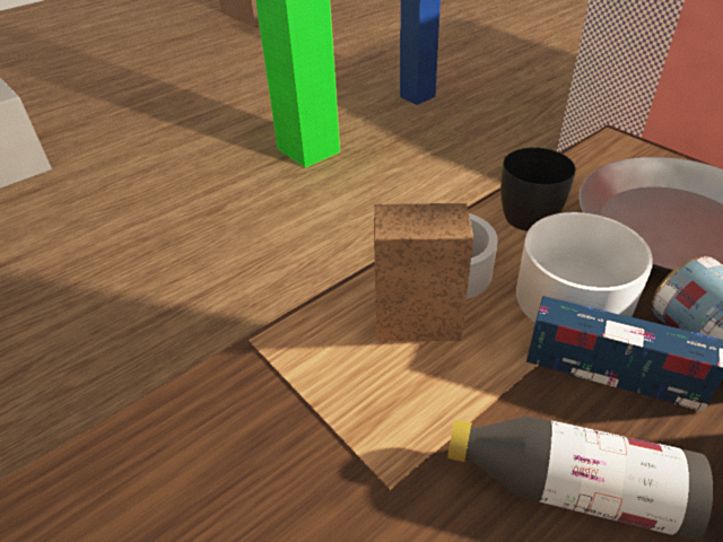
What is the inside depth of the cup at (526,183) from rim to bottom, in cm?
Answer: 6.7
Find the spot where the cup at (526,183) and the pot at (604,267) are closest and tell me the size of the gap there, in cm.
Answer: 4.3
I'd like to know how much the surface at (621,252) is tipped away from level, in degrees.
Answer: 90
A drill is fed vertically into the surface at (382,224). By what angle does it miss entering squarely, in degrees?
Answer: 0
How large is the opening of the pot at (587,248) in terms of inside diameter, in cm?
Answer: 11.0
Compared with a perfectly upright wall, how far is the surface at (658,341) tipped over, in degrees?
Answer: 90
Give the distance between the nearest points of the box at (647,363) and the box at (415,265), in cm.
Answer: 6.3
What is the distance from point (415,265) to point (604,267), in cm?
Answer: 24.6
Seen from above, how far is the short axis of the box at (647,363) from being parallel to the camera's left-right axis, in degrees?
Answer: 65
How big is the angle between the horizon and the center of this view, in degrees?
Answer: 42
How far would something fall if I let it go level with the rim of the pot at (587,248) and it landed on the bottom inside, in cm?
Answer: 6.1
